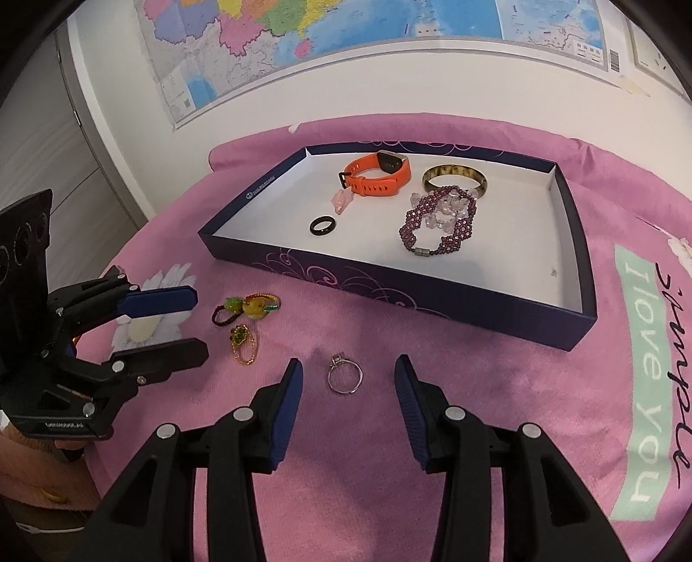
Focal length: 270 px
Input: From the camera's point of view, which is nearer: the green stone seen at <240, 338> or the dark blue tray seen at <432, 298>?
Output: the dark blue tray
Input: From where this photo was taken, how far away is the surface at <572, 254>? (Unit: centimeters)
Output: approximately 12.5 cm
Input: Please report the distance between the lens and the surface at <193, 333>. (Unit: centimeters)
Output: approximately 17.7 cm
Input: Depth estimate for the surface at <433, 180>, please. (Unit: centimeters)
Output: approximately 23.0 cm
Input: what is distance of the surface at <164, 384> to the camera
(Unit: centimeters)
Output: approximately 15.2 cm
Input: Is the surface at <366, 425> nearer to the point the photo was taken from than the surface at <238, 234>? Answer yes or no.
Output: yes
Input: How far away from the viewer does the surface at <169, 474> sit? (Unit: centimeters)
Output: approximately 4.5 cm
